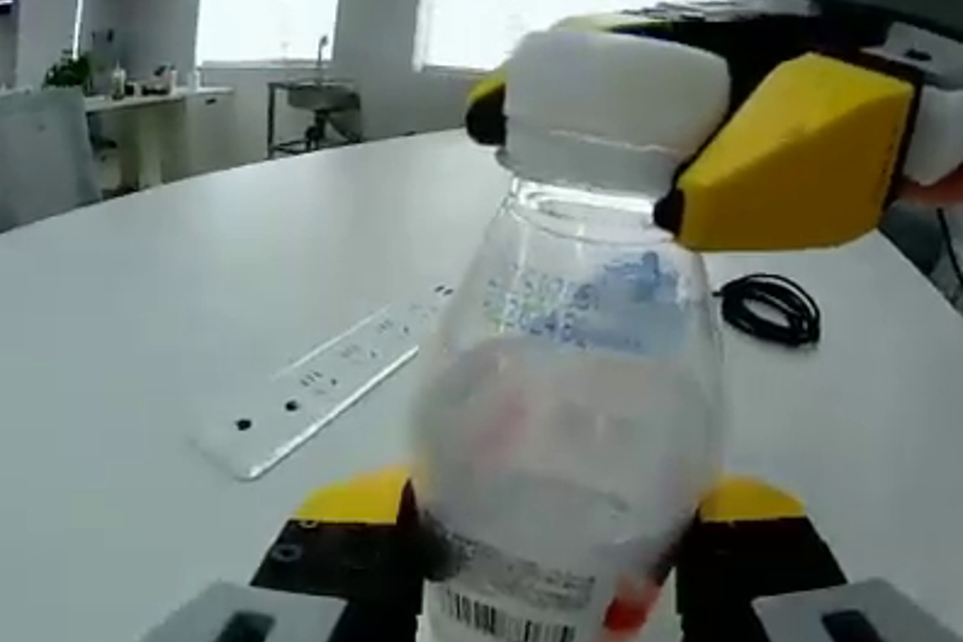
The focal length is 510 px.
Question: To be placed on the white power strip, does the white cap at pixel <606, 108> have to go down or up in the frame?
A) up
B) down
Answer: B) down

Question: relative to the camera, is the white cap at pixel <606, 108> farther or closer than the white power strip?
A) farther
B) closer
Answer: B) closer

Question: Against the white power strip, is the white cap at pixel <606, 108> positioned right or left in this shot?
A) left
B) right
Answer: B) right

